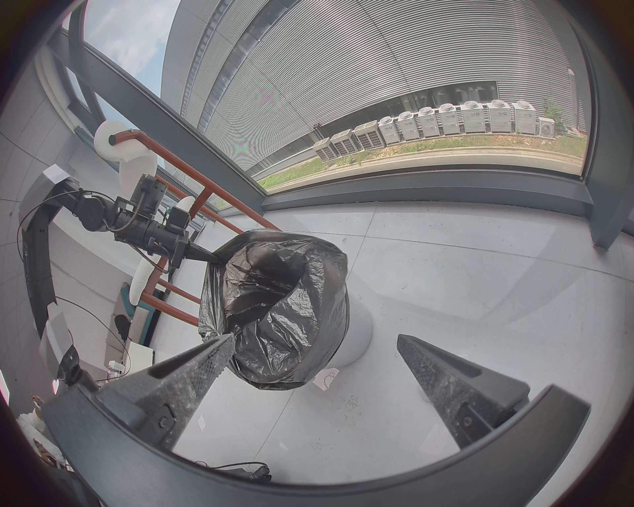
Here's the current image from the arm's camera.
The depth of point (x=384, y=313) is 36.7 cm.
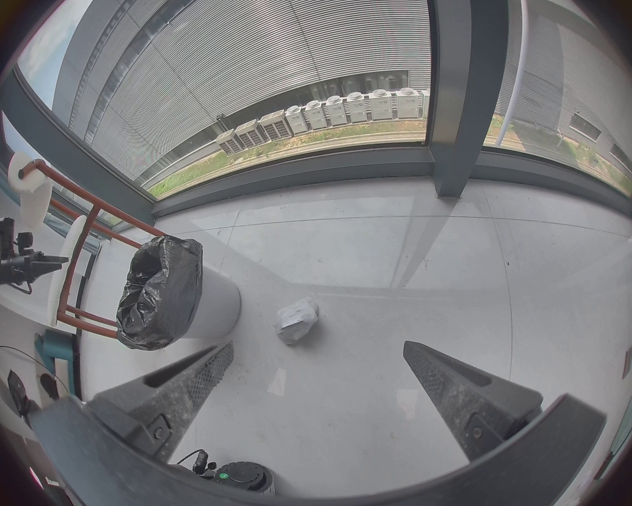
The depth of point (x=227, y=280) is 46.2 cm.
